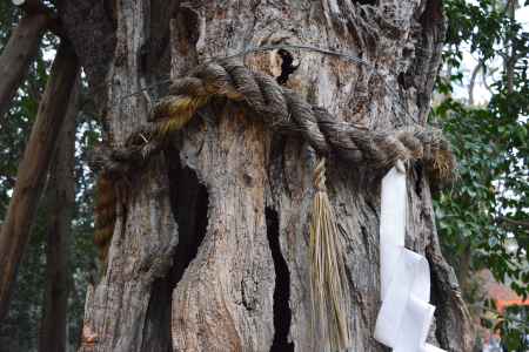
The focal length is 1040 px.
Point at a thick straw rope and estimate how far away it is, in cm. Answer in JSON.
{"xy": [279, 120], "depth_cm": 364.6}
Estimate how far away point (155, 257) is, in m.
4.021
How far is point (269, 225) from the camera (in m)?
3.879
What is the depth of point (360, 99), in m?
4.000
